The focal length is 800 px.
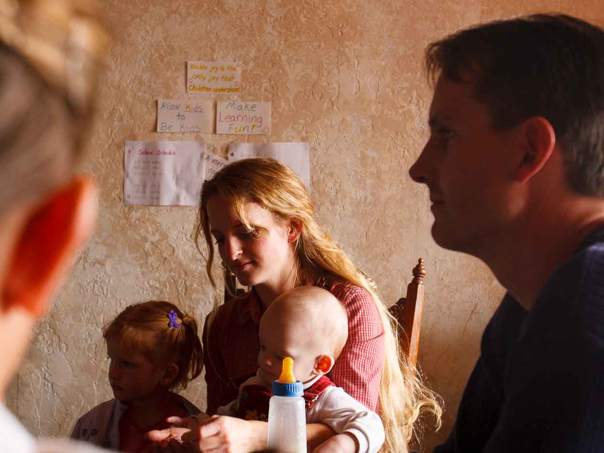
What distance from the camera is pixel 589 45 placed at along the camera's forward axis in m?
1.05

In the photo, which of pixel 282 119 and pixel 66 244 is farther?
pixel 282 119

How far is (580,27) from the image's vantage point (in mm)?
1060

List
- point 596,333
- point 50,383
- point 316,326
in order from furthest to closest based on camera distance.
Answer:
1. point 50,383
2. point 316,326
3. point 596,333

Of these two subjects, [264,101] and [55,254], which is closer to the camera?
[55,254]

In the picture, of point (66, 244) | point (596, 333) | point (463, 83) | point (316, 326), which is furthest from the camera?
point (316, 326)

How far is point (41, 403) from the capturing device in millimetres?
2991

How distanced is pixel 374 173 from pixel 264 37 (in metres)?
0.67

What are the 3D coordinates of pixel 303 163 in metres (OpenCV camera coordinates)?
(0.00, -0.24, 3.07)

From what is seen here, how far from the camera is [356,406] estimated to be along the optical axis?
161 centimetres

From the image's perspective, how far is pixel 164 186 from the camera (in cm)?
305

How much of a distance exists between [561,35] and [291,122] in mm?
2061

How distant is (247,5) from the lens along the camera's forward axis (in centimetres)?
308

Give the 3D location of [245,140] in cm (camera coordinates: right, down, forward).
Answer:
(-22, -33, 306)

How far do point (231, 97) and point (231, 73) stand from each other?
3.6 inches

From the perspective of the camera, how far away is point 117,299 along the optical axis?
301 cm

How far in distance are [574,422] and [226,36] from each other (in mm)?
2556

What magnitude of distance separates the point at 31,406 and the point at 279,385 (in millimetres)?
2107

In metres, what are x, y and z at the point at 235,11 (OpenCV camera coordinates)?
(-0.25, -0.81, 3.07)

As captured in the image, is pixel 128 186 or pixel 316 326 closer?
pixel 316 326

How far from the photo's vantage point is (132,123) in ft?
10.0

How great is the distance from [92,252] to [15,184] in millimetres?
2780

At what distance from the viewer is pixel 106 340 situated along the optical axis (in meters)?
2.22
